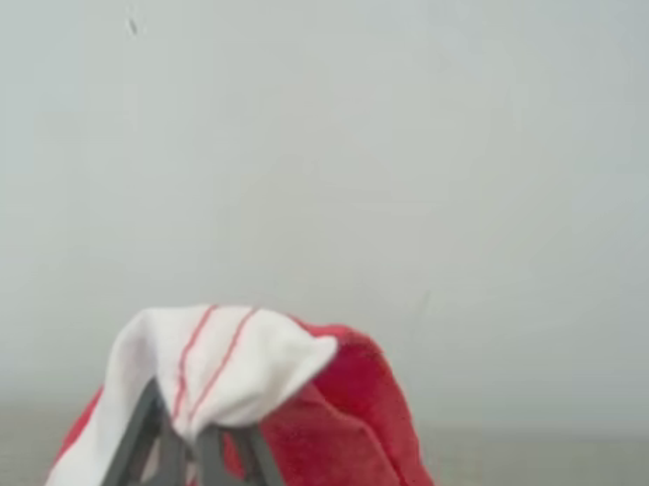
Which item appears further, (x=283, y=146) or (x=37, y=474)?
(x=283, y=146)

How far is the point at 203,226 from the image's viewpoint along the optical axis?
54.8 centimetres

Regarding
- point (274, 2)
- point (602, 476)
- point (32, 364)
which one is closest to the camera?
point (602, 476)

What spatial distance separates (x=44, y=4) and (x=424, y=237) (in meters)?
0.325

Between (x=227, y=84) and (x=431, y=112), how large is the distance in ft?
0.463

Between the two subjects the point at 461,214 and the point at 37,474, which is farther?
the point at 461,214

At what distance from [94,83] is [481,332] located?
0.344m

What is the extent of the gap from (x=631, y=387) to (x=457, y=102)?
0.236m

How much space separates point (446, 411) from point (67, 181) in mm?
359

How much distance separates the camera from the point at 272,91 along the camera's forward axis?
505mm

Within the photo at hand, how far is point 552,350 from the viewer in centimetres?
52.3

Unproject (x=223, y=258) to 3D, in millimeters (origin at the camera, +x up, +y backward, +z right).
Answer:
(-11, -553, -81)

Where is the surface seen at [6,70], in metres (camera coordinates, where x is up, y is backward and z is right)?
(0.137, -0.541, -0.249)

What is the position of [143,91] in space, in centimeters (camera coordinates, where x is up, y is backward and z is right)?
(11.2, -52.3, -13.4)

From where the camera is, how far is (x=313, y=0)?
481mm

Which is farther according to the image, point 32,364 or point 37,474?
point 32,364

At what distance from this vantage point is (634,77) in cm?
45.8

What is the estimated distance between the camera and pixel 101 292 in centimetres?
58.9

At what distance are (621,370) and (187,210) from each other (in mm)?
340

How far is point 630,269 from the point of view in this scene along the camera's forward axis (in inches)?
19.46

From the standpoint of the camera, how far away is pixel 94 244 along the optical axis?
0.574 meters

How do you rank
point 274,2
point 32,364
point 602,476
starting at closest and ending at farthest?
point 602,476 → point 274,2 → point 32,364

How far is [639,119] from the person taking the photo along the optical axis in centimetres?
46.5
